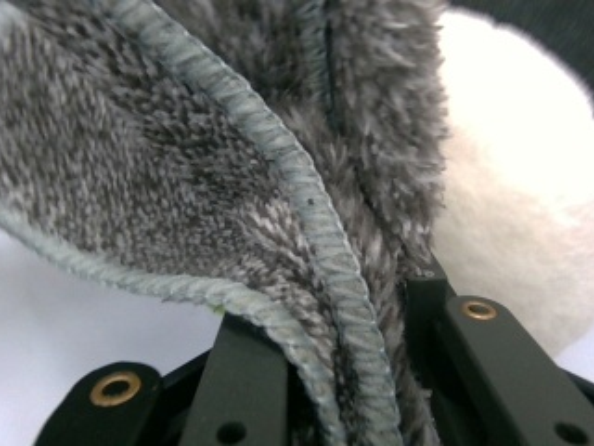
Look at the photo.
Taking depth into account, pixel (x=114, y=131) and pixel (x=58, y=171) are 14 mm apart.
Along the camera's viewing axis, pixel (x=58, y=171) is 82 mm out.
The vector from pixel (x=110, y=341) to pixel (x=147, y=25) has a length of 189 mm.
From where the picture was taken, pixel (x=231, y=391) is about 57 mm away.
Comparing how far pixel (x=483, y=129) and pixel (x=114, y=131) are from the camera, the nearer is pixel (x=114, y=131).
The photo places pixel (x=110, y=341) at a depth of 215 mm.
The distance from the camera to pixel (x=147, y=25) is 71 mm.
